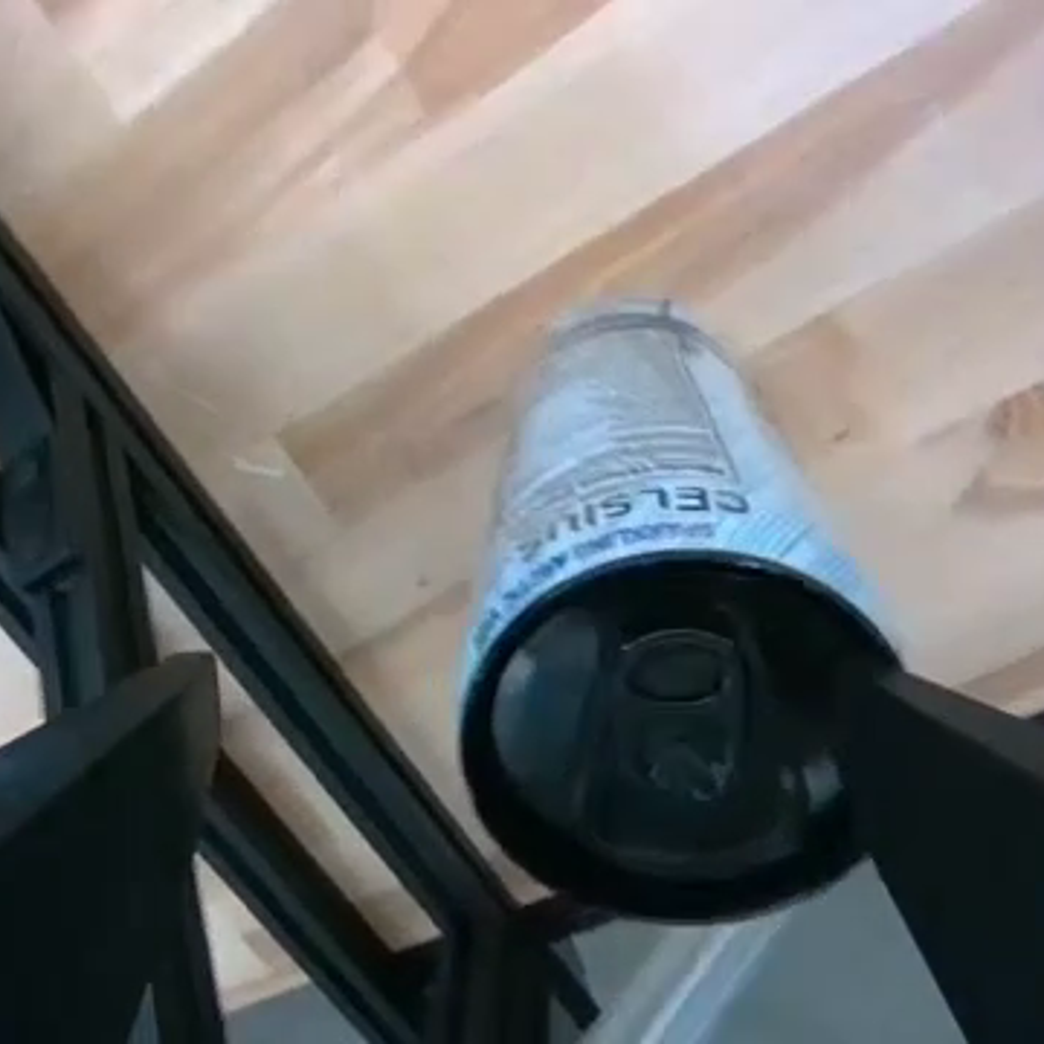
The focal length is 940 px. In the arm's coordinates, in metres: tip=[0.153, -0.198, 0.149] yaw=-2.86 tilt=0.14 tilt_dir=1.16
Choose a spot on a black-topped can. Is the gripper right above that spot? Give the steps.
Black-topped can: at (674, 622)
Where the gripper would land: (527, 671)
Error right in the image: about 0.017 m
Error up in the image: about 0.009 m
Image right, in the arm's axes = (cos(yaw), sin(yaw)) = (cos(-2.86), sin(-2.86)) = (-0.961, -0.278)
Image up, in the arm's axes = (-sin(yaw), cos(yaw)) = (0.278, -0.961)
Move = error right * image right + error up * image up = 0.017 * (-0.961, -0.278) + 0.009 * (0.278, -0.961) = (-0.014, -0.013) m
New position = tip + move = (0.153, -0.198) + (-0.014, -0.013) = (0.139, -0.211) m
Distance to move = sqrt((-0.014)^2 + (-0.013)^2) = 0.019 m
Lined up (within 0.02 m)? 0.019 < 0.02, so yes
